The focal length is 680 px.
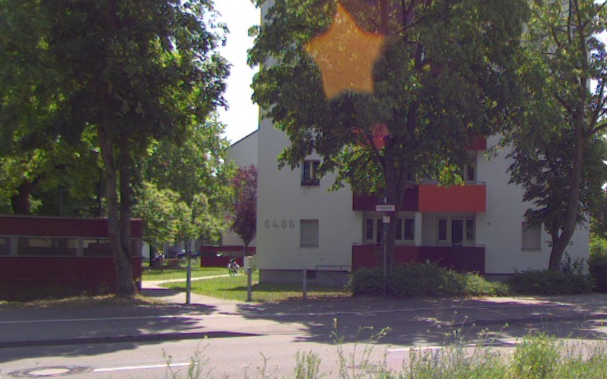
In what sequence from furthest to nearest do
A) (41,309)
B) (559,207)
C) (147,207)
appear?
(147,207) > (559,207) > (41,309)

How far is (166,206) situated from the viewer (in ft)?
159

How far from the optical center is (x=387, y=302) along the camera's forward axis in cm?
1546

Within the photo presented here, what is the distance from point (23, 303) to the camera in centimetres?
1336

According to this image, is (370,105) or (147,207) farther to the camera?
(147,207)

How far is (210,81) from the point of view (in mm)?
18966

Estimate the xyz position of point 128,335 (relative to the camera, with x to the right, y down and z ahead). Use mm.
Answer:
(-2439, 1997, 9888)

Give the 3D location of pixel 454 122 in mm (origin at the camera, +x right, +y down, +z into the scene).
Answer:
(4201, -1799, 18678)

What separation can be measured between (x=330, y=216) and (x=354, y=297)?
14.8 meters

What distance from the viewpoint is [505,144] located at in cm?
2966

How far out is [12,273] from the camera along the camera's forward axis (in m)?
18.9

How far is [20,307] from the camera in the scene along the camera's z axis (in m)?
12.8

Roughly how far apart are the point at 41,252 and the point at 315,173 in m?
14.6

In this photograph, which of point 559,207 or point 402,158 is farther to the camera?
point 559,207

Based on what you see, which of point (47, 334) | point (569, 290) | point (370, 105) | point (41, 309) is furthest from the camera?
point (569, 290)

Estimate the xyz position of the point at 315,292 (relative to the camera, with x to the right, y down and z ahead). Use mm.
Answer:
(344, 2531, 17443)

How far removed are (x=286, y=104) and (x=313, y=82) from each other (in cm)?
105

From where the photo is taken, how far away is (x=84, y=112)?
20264mm

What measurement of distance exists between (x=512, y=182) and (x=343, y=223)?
7.79 metres

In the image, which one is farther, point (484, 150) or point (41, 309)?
point (484, 150)

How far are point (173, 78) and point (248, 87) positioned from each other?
297cm

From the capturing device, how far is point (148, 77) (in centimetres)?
1860

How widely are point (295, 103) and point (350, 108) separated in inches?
88.1
